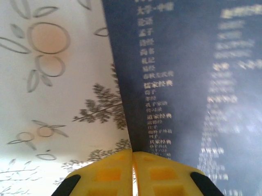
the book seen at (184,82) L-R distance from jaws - Right by 20 mm.
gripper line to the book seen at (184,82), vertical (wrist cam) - Up by 49 mm.
